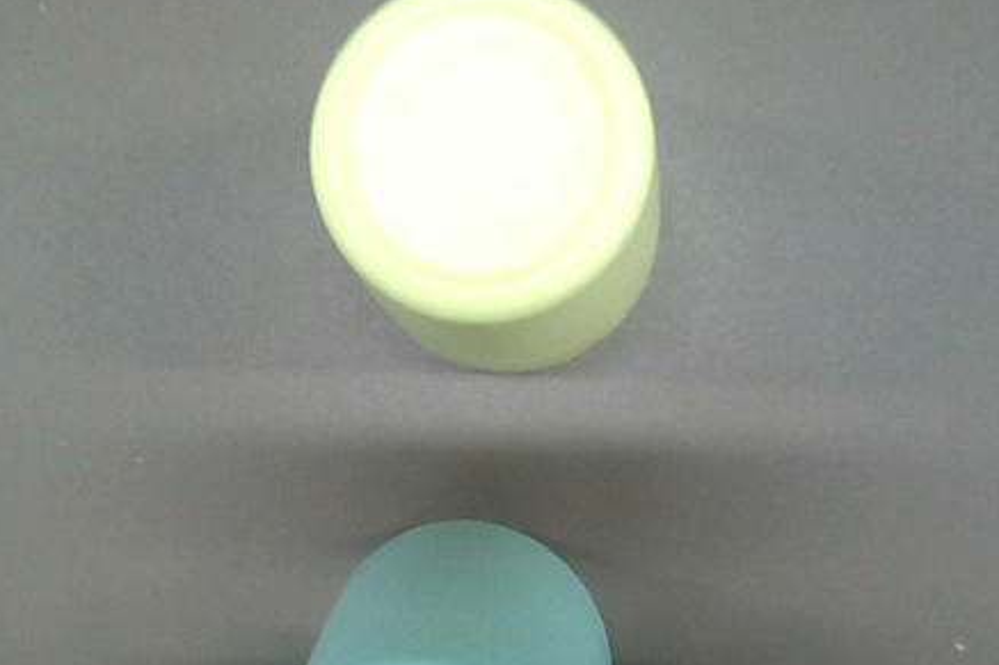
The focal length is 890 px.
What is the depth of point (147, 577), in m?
0.234
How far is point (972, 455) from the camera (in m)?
0.218
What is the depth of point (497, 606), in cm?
17.9
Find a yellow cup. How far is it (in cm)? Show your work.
Position in the image: (481, 124)
Edges: (312, 172), (657, 172)
Size in pixels = 657 - 312 = 345 px
Real size ~ 5.6 cm
Distance = focal length * real size / size in pixels = 890 * 5.6 / 345 = 14.4 cm
